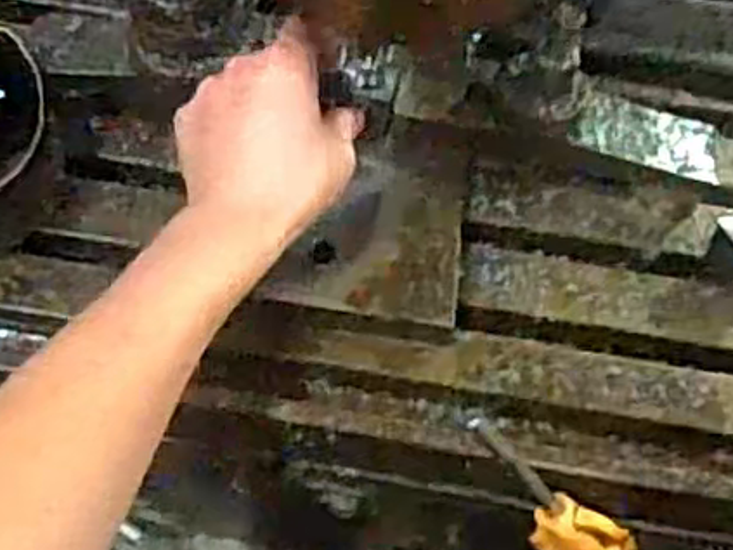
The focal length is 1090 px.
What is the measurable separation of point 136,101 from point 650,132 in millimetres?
262

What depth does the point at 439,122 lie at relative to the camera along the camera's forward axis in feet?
1.802

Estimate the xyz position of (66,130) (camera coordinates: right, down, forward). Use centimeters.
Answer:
(-15.2, -7.3, 54.1)

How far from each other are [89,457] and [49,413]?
0.063 ft

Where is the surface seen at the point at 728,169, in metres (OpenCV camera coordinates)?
(0.193, -0.057, 0.600)

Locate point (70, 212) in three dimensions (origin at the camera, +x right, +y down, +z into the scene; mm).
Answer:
(-150, -31, 542)

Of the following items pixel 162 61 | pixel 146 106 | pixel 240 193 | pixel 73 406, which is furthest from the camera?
pixel 146 106

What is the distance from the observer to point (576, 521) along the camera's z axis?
494mm

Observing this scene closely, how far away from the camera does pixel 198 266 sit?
1.355ft

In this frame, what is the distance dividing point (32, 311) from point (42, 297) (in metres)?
0.014

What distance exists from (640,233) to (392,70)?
0.495ft

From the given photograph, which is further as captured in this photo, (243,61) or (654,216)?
(654,216)

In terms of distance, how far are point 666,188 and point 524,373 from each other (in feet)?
0.436

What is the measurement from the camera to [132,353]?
0.375m

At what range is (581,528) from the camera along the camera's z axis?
0.495 meters

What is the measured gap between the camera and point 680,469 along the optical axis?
0.510 meters

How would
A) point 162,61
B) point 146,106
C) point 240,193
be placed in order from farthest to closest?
point 146,106
point 162,61
point 240,193

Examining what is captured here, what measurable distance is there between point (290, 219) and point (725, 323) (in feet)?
0.754

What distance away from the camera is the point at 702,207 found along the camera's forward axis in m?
0.571

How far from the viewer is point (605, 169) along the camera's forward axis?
573 mm

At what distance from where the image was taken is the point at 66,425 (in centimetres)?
34.6

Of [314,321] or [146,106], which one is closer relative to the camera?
[314,321]

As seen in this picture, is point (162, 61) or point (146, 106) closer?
point (162, 61)
